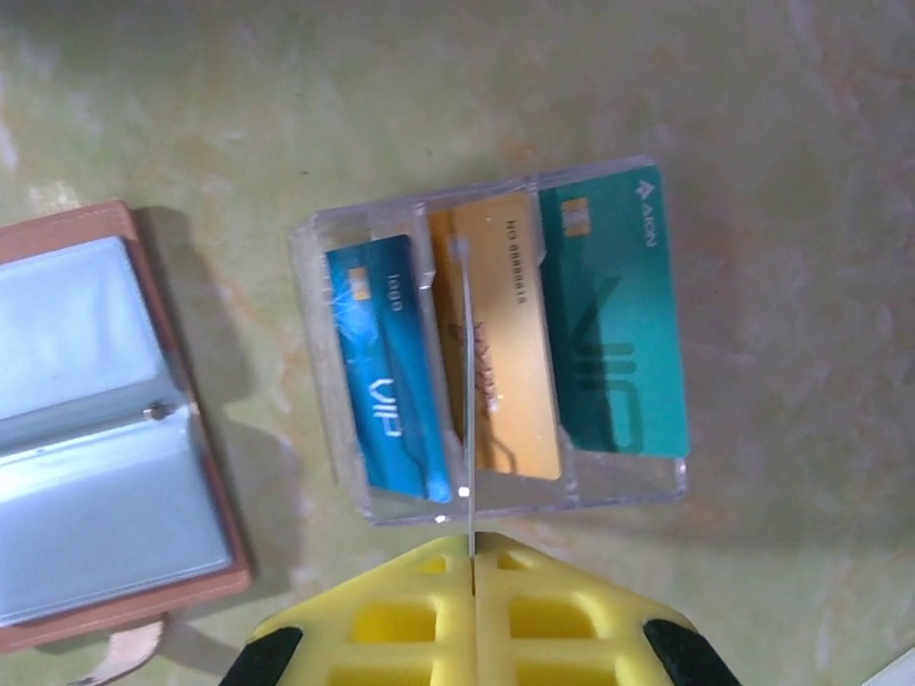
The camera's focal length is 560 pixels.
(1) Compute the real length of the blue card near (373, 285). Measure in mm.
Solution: Approximately 87 mm.
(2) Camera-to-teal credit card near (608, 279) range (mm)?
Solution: Approximately 168 mm.
